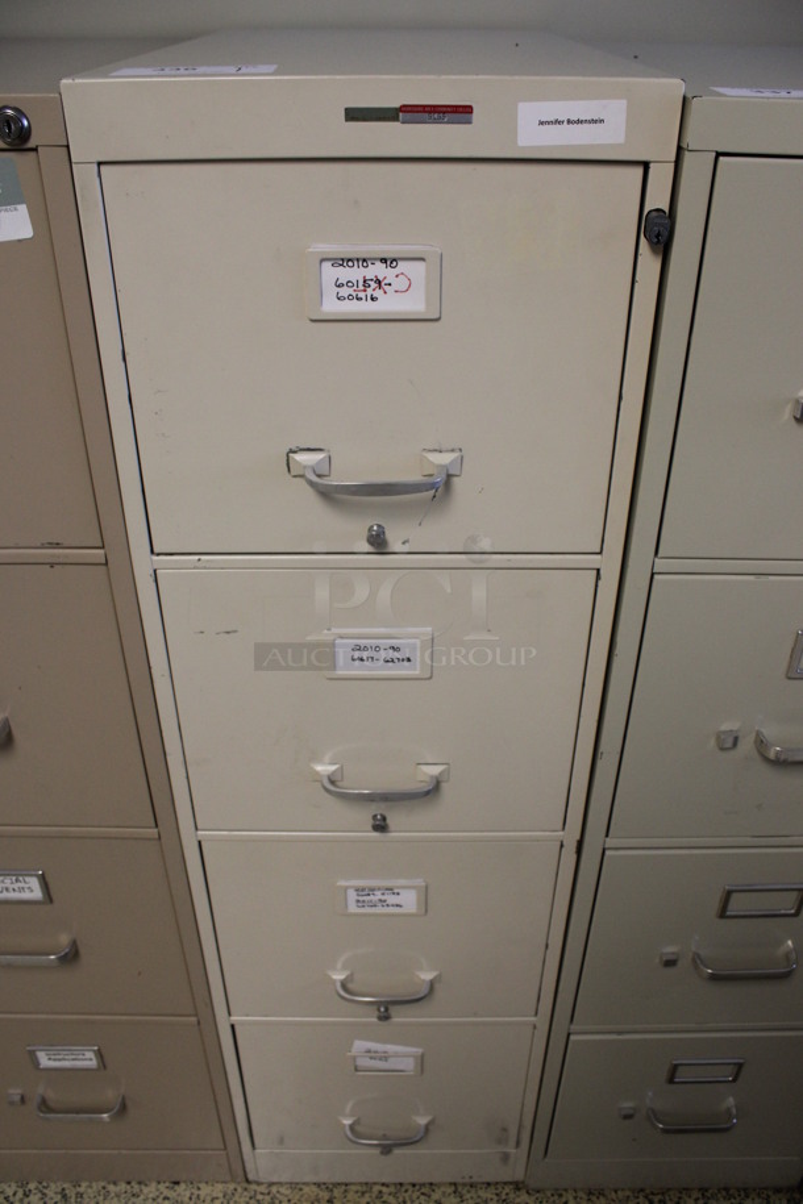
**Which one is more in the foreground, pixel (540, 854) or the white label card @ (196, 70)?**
The white label card @ (196, 70)

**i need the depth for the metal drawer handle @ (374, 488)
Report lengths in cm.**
65.3 cm

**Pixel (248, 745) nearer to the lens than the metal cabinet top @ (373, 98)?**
No

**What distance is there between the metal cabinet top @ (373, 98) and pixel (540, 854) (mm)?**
612 mm

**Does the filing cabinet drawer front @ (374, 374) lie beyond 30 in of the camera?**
No

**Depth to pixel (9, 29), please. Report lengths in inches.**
33.3 in

